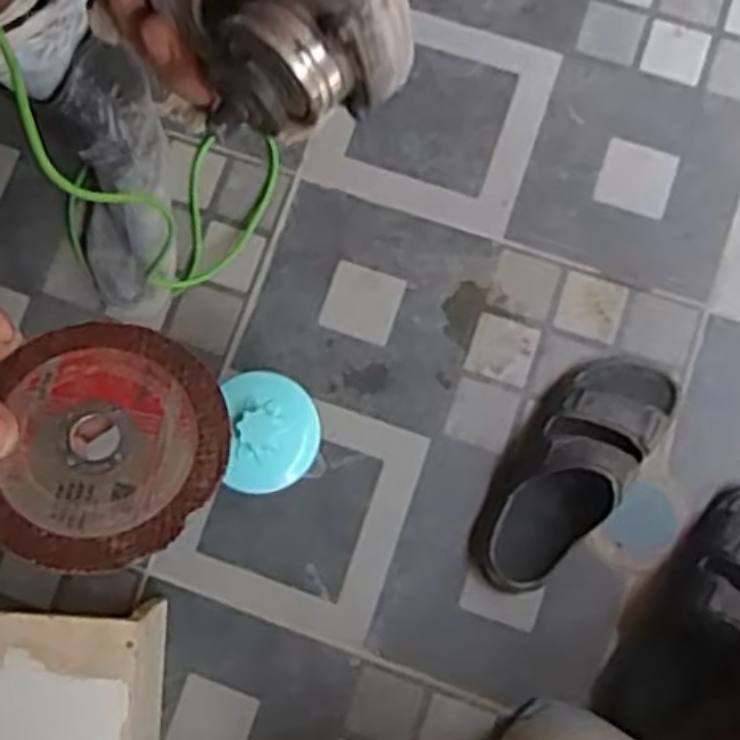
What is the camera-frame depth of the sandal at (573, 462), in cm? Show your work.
Opposite edges: (641, 360), (489, 587)
Physical size across the view ≈ 29.6 cm
Apparent size = √((641 - 489)² + (587 - 360)²) = 273 px
Focal length ≈ 930 px
Depth = focal length × physical size / apparent size = 930 × 29.6 / 273 = 100.8 cm
